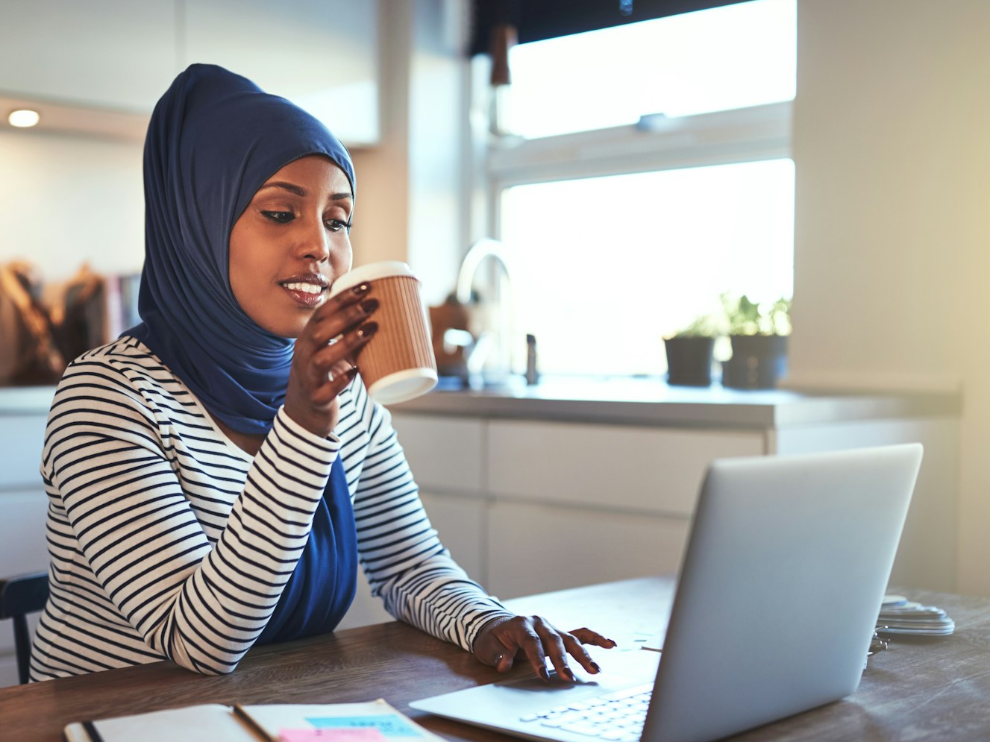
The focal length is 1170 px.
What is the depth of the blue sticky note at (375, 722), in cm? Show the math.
Endpoints: (314, 727), (419, 727)
True size ≈ 7.0 cm
Size in the image = 419 - 314 = 105 px
Depth = focal length * true size / size in the image = 1170 * 7.0 / 105 = 78.0 cm
